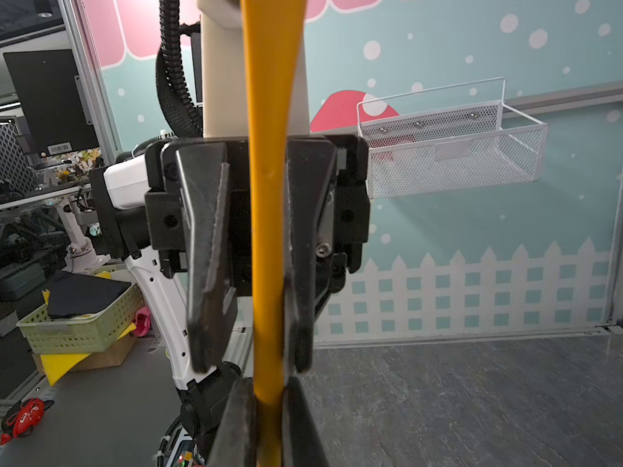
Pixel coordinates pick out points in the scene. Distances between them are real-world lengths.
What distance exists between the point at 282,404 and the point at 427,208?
2.245ft

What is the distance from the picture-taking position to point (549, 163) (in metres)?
0.683

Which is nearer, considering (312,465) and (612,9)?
(312,465)

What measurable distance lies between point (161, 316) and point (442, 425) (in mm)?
458

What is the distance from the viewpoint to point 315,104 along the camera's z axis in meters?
0.650

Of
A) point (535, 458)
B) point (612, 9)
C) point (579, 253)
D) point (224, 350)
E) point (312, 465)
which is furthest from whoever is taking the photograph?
point (579, 253)

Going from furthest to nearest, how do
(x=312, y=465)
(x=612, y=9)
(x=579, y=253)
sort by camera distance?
(x=579, y=253) > (x=612, y=9) > (x=312, y=465)

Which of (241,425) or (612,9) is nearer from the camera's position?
(241,425)

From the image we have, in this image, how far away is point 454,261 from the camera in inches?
29.67

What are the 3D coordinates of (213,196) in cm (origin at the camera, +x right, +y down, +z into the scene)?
(-3.3, -1.2, 10.3)

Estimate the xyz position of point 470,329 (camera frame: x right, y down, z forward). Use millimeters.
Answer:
(354, 201, 807)

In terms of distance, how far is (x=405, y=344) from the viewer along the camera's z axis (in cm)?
72.6

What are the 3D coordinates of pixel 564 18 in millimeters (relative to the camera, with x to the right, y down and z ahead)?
(428, -348, 601)

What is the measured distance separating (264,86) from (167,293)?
1.432 ft

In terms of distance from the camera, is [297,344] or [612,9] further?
[612,9]

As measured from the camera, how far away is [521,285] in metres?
0.768

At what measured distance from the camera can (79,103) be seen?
0.737 meters

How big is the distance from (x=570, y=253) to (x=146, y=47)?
95.5cm

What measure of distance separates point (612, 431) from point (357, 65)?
65.8cm

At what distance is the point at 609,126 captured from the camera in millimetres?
658

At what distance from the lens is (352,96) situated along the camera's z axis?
64.4cm

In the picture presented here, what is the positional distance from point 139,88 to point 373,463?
2.514ft

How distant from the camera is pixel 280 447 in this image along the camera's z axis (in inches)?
3.29
